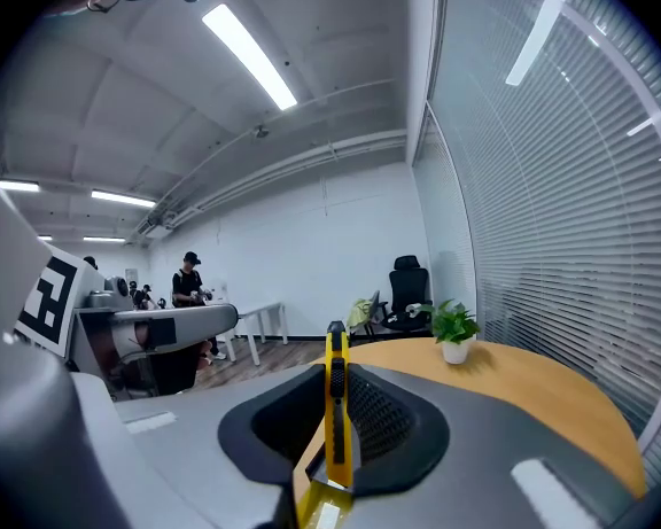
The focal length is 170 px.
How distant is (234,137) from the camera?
98.16 inches

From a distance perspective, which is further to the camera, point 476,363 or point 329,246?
point 329,246

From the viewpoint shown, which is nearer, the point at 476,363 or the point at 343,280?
the point at 476,363

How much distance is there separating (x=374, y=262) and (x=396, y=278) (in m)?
0.40

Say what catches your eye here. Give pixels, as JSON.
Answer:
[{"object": "utility knife", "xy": [335, 406]}]

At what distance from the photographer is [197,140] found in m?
2.30

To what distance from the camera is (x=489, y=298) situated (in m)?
0.76

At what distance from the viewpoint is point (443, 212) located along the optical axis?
1329 millimetres

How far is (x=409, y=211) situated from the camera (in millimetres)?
2250

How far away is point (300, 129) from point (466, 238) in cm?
269.6

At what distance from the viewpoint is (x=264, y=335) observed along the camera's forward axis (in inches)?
116.69

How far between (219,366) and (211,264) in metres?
2.26

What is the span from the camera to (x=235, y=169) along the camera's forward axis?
301.5 centimetres

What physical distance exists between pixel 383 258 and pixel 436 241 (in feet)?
2.75

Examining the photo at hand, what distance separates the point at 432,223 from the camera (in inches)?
66.68

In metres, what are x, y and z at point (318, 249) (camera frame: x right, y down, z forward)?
(-0.187, -0.232, 2.682)

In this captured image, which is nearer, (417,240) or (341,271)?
(417,240)

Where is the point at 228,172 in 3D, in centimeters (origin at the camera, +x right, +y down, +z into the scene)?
(-206.0, -187.9, 306.5)
